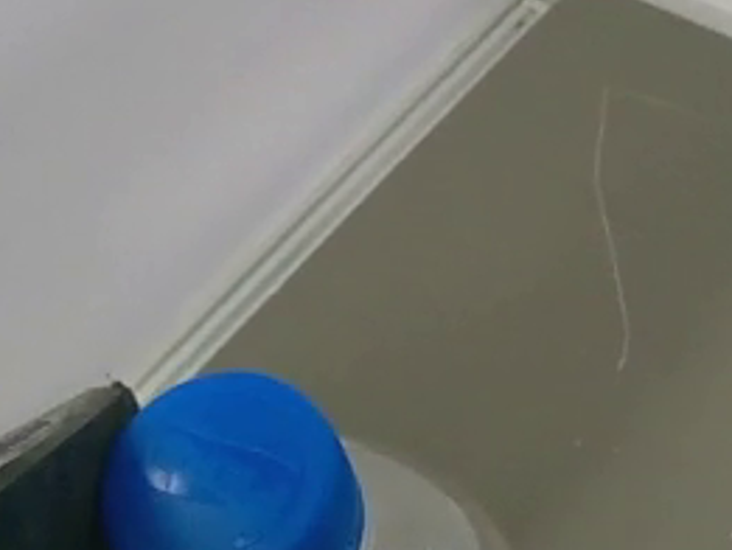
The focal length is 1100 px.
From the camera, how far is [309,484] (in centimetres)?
13.1

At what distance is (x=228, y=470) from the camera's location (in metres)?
0.131

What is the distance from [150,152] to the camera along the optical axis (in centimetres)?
74.7

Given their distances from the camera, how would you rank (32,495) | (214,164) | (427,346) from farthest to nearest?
(214,164)
(427,346)
(32,495)

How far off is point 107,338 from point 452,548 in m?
0.642

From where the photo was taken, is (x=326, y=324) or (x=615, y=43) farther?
(x=615, y=43)

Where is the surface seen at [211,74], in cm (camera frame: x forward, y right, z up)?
(75.3, -10.2, 13.5)

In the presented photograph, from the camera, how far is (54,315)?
754 millimetres

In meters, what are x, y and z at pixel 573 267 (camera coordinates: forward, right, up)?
(0.728, 0.140, 0.005)

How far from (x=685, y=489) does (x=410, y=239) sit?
0.263 m

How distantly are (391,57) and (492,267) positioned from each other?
22.4cm

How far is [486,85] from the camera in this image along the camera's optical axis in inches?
33.13

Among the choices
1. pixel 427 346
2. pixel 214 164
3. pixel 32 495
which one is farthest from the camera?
pixel 214 164

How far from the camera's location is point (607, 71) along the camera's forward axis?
2.683 feet

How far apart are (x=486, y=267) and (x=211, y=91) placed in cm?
22.2

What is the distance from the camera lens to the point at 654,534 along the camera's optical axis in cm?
61.4

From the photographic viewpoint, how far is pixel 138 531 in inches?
5.10

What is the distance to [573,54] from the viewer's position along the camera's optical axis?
2.742 feet

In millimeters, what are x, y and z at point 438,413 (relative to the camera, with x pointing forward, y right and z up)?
(694, 47, -87)

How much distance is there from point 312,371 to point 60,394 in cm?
18.4

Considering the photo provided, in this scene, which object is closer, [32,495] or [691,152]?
[32,495]

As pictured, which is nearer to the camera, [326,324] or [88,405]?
[88,405]

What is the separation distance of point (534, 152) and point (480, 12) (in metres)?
0.189
